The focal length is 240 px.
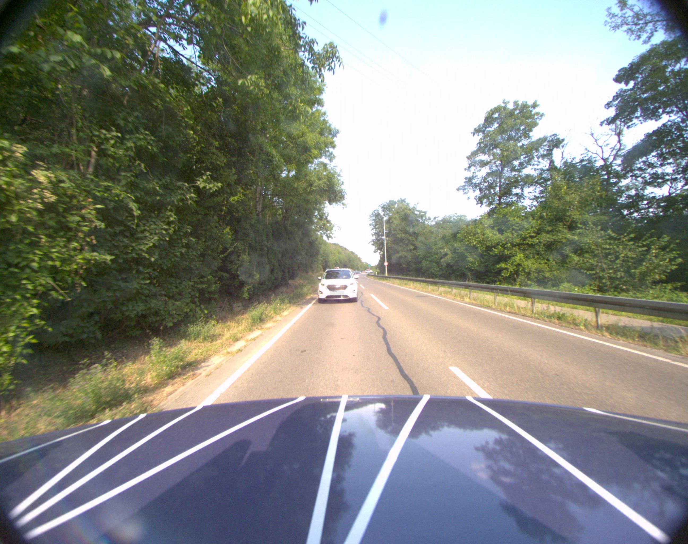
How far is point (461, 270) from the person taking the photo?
21.8m

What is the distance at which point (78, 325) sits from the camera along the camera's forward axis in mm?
3799

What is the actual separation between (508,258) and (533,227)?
84.2 inches

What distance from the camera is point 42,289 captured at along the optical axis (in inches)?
119

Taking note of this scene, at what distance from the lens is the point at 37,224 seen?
2.95 metres

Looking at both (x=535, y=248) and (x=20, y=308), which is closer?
(x=20, y=308)

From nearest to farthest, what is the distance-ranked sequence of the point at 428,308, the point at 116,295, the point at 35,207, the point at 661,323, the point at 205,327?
the point at 35,207 < the point at 116,295 < the point at 661,323 < the point at 205,327 < the point at 428,308

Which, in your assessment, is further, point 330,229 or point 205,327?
point 330,229

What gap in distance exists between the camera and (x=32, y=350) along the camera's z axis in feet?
10.1

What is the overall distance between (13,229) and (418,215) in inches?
1569

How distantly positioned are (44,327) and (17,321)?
1.11 feet

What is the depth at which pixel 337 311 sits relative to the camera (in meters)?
10.1

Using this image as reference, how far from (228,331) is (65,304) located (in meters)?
3.79

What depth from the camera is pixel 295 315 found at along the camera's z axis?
9464mm

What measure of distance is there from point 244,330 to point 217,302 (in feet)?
7.51

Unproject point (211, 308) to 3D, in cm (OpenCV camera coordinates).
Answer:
(-406, 104, 736)

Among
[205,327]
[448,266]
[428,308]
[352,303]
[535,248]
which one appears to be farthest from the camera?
[448,266]

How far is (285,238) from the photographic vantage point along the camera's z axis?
14.5 meters

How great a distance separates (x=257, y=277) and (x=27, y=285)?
6.71 m

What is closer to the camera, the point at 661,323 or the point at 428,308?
the point at 661,323

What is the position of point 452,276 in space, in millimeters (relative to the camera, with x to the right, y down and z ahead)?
(10923, 136, 24616)

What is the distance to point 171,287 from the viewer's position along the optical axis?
5.46 metres

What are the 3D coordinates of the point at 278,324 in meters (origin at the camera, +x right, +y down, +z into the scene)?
(-2.23, 1.66, 8.01)
